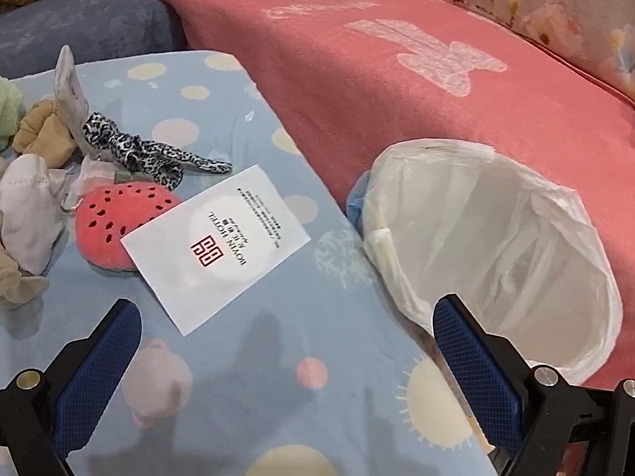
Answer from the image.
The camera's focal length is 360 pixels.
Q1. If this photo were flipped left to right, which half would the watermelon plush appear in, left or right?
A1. right

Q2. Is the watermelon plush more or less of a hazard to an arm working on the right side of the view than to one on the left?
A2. less

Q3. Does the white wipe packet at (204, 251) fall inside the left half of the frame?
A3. yes

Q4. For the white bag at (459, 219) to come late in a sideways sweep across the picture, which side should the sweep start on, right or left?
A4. left

